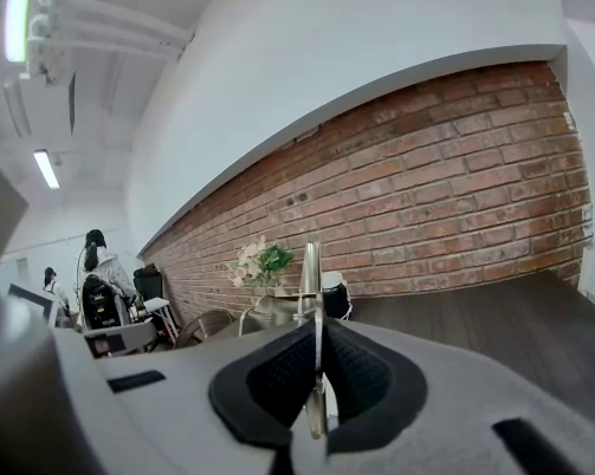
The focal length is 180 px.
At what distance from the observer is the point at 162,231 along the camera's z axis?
5.632 feet

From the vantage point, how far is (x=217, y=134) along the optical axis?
755 mm

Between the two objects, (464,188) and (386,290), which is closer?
(464,188)

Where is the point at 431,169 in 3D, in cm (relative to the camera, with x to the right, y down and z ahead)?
(40.3, -20.8, 43.0)

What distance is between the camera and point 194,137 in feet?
2.909

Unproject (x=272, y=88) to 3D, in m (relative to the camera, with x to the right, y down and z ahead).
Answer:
(-0.105, -0.537, 0.531)

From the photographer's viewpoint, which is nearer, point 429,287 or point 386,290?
point 429,287

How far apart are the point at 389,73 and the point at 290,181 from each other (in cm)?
52.7

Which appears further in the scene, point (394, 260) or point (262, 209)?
point (262, 209)

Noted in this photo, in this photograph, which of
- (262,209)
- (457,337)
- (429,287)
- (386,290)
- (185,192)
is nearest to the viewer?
(457,337)

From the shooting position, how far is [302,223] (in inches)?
29.42

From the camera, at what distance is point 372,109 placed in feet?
1.597

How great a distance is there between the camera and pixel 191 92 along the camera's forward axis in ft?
2.853

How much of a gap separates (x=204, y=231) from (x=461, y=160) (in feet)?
4.883

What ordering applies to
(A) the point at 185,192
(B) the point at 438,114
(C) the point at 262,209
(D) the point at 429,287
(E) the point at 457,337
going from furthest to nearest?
(A) the point at 185,192 > (C) the point at 262,209 > (D) the point at 429,287 > (B) the point at 438,114 > (E) the point at 457,337

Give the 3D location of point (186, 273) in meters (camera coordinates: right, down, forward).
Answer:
(-1.140, 0.369, 1.697)

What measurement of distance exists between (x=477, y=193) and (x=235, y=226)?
3.619 feet

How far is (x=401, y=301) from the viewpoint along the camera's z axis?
0.515m

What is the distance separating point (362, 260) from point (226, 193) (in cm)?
83.9

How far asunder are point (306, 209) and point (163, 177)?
1340mm

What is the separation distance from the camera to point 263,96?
0.561 metres

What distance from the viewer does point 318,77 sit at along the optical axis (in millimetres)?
431

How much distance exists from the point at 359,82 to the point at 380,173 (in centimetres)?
28.7
